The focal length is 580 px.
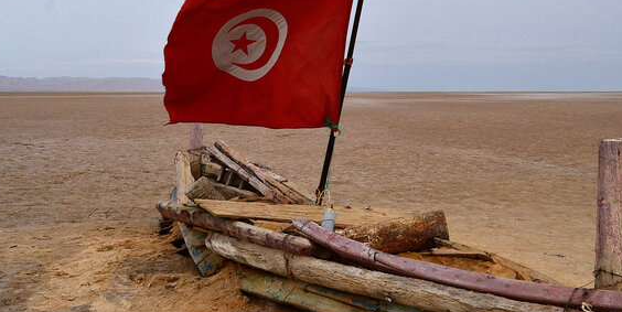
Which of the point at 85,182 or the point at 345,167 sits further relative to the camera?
the point at 345,167

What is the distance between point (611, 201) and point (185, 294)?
137 inches

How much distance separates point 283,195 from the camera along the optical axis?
21.1 feet

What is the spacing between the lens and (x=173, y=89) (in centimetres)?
549

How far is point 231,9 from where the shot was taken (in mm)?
5391

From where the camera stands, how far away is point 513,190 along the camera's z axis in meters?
10.1

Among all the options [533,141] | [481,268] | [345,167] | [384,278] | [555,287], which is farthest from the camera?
[533,141]

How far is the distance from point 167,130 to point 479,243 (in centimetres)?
1452

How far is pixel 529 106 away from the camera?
35.0 m

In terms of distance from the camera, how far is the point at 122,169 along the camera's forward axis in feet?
39.6

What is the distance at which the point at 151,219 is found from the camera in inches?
322

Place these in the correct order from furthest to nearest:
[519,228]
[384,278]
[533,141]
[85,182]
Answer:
[533,141] → [85,182] → [519,228] → [384,278]

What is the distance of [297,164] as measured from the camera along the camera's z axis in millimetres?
12898

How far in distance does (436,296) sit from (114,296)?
3.00 m

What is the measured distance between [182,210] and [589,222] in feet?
17.9

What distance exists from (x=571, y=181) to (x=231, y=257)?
26.5ft

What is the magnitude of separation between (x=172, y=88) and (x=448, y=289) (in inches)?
130

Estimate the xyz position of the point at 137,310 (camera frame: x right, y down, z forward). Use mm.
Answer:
(-1414, 1259, 4795)

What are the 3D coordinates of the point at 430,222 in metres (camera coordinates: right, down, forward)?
(0.98, 0.54, 4.70)

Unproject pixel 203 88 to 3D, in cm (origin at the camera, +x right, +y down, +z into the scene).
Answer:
(-100, -63, 544)

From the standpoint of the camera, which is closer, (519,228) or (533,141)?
(519,228)

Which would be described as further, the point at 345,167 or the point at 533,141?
the point at 533,141

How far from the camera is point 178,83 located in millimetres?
5479
